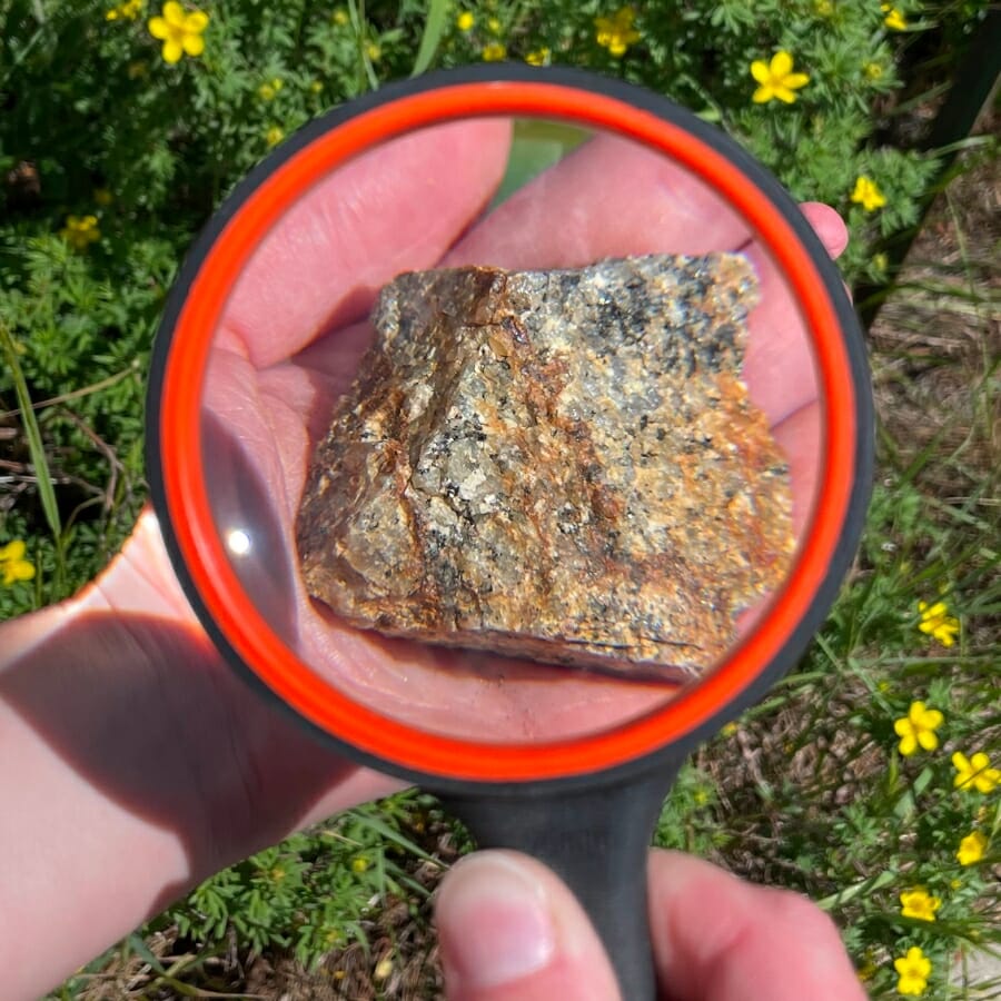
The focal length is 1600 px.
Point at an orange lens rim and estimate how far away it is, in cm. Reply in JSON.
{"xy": [212, 552], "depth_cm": 16.9}
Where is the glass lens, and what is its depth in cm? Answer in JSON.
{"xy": [513, 429], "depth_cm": 18.9}
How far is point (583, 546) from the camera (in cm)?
18.8
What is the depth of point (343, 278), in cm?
20.9
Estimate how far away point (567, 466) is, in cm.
18.9
